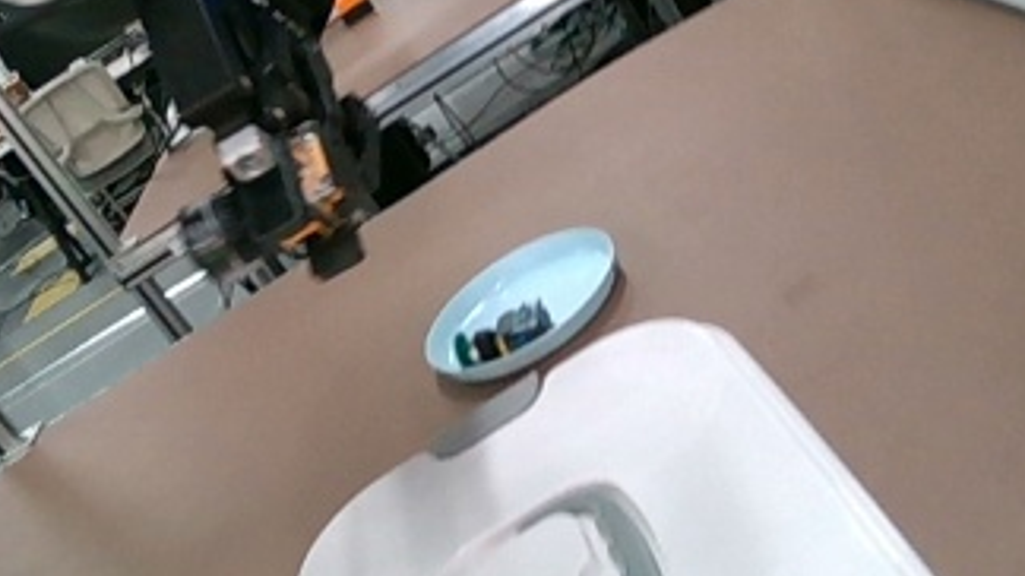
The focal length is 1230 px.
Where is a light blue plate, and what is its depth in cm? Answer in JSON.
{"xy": [561, 273], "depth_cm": 104.3}
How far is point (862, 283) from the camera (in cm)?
81.3
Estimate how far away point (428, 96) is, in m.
2.089
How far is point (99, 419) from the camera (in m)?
1.465
